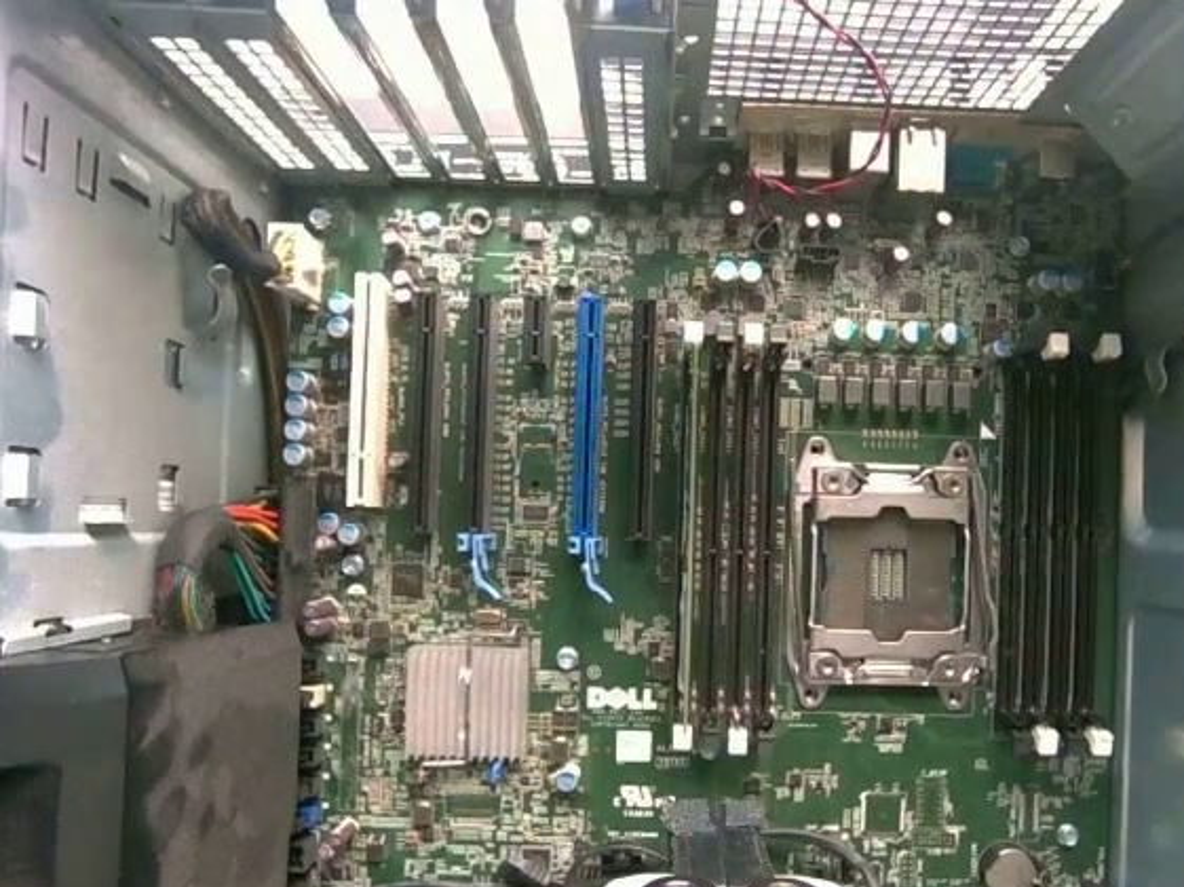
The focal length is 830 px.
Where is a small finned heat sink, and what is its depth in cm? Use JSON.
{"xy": [467, 704], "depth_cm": 30.9}
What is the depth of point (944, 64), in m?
0.26
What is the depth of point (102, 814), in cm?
19.4
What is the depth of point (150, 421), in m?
0.25
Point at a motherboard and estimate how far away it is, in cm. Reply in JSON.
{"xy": [636, 793], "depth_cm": 31.8}
